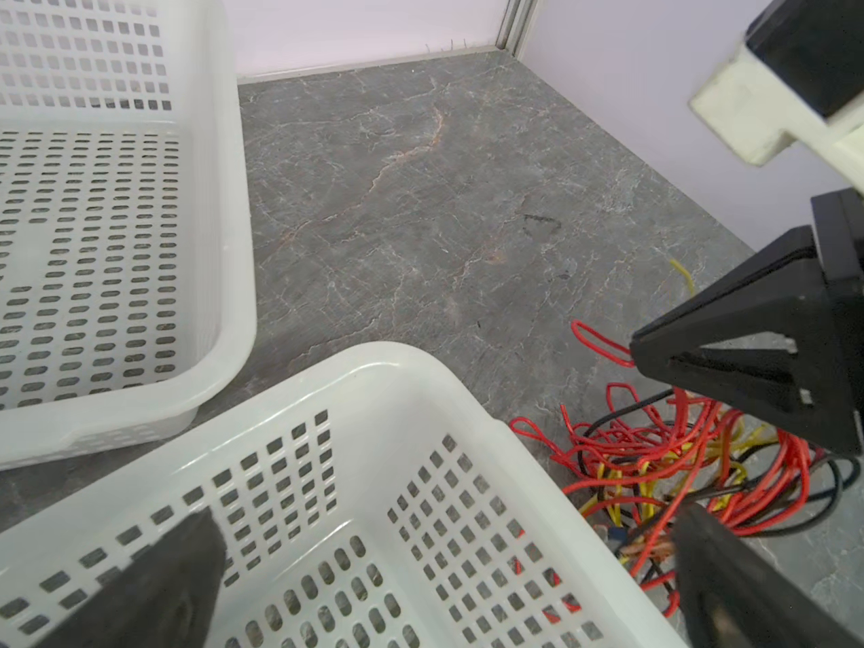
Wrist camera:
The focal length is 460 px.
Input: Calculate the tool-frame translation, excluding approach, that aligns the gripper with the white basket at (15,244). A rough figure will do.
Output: 11 inches left; 1 inch down
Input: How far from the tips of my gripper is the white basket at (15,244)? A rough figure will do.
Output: 14 inches
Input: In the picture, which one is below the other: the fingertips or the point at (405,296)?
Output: the fingertips
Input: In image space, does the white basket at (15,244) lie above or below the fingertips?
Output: above
